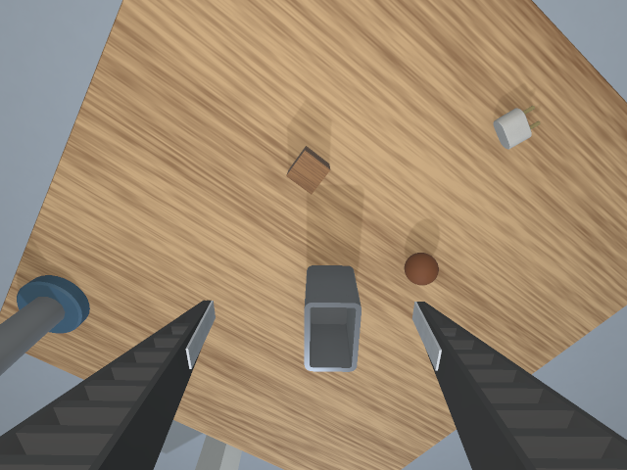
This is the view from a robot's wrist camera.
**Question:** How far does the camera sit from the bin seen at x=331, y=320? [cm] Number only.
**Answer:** 47.6

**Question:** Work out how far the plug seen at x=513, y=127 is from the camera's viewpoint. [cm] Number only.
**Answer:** 34.6

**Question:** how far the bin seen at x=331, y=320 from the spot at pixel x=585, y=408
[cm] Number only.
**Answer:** 224.6

